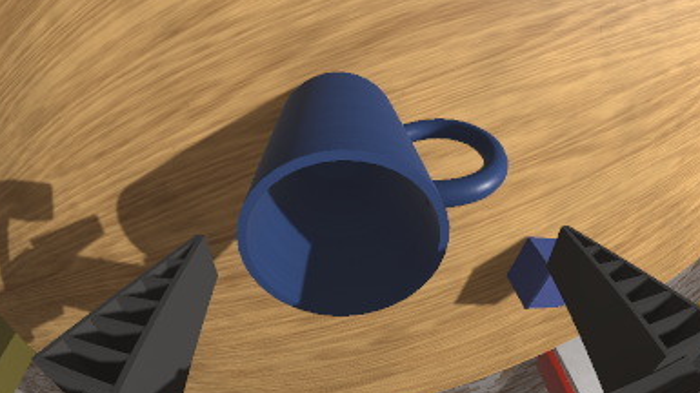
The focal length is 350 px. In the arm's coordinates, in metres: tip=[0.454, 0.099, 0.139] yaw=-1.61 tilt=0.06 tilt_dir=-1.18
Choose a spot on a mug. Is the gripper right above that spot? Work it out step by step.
Mug: at (353, 208)
Spot straight below the gripper: (360, 122)
Gap right in the image: about -0.006 m
Gap up in the image: about -0.034 m
Image right, in the arm's axes = (cos(yaw), sin(yaw)) = (cos(-1.61), sin(-1.61)) = (-0.039, -0.999)
Image up, in the arm's axes = (-sin(yaw), cos(yaw)) = (0.999, -0.039)
Move = gap right * image right + gap up * image up = -0.006 * (-0.039, -0.999) + (-0.034) * (0.999, -0.039) = (-0.034, 0.007) m
New position = tip + move = (0.454, 0.099) + (-0.034, 0.007) = (0.420, 0.106) m
Distance to move = sqrt((-0.034)^2 + 0.007^2) = 0.035 m
Lined up (within 0.02 m)? 0.035 >= 0.02, so no
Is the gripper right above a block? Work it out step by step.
Block: at (535, 275)
Spot straight below the gripper: (360, 122)
Gap right in the image: about 0.125 m
Gap up in the image: about -0.107 m
Image right, in the arm's axes = (cos(yaw), sin(yaw)) = (cos(-1.61), sin(-1.61)) = (-0.039, -0.999)
Image up, in the arm's axes = (-sin(yaw), cos(yaw)) = (0.999, -0.039)
Move = gap right * image right + gap up * image up = 0.125 * (-0.039, -0.999) + (-0.107) * (0.999, -0.039) = (-0.112, -0.121) m
New position = tip + move = (0.454, 0.099) + (-0.112, -0.121) = (0.342, -0.022) m
Distance to move = sqrt((-0.112)^2 + (-0.121)^2) = 0.165 m
Lined up (within 0.02 m)? 0.165 >= 0.02, so no
